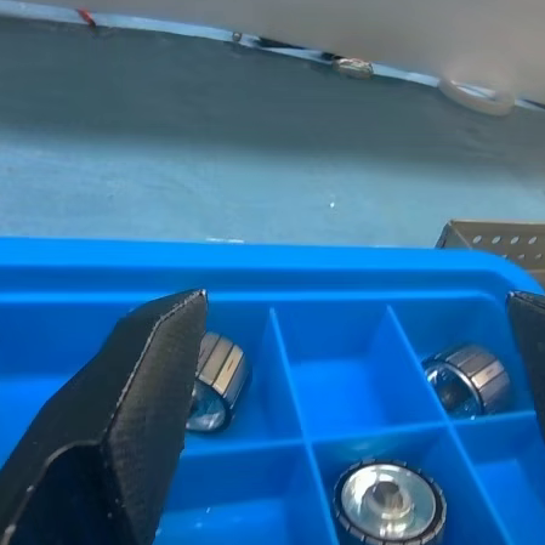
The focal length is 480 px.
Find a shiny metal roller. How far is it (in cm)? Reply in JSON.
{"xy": [223, 369], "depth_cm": 16.5}
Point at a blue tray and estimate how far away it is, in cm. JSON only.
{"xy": [334, 327], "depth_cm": 19.7}
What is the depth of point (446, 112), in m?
0.530
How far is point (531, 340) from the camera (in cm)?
9.4
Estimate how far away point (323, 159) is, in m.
0.373
